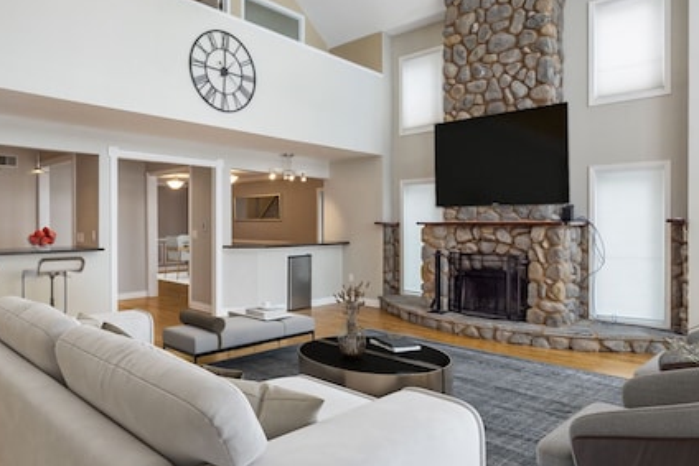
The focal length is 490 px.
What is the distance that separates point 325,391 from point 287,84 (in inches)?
183

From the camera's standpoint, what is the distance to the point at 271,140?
6.44 m

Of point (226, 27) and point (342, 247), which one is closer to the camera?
point (226, 27)

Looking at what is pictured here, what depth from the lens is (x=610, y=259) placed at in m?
6.06

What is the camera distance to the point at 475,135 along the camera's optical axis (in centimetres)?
644

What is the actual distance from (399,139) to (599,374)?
179 inches

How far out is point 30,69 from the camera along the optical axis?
3899mm

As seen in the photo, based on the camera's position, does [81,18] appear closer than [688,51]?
Yes

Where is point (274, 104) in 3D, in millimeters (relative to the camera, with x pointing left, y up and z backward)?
(957, 1609, -6074)

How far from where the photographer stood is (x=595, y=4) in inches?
240

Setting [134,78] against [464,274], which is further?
[464,274]

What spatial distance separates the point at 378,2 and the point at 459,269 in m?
4.04

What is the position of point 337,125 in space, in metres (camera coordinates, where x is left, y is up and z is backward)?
(0.20, 1.52, -6.98)

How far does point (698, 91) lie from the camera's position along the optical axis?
17.2ft

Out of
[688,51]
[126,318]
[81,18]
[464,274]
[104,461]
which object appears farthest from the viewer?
[464,274]

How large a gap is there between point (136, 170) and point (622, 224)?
721 centimetres

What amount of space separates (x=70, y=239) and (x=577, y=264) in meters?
6.82

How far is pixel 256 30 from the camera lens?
230 inches

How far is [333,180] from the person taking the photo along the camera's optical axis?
856 centimetres

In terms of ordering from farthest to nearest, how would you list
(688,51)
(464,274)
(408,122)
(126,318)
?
(408,122) > (464,274) > (688,51) > (126,318)

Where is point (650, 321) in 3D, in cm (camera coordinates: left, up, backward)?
(-334, -99, -585)

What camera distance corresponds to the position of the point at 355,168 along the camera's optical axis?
8.25 m

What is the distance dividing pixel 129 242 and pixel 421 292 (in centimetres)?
495
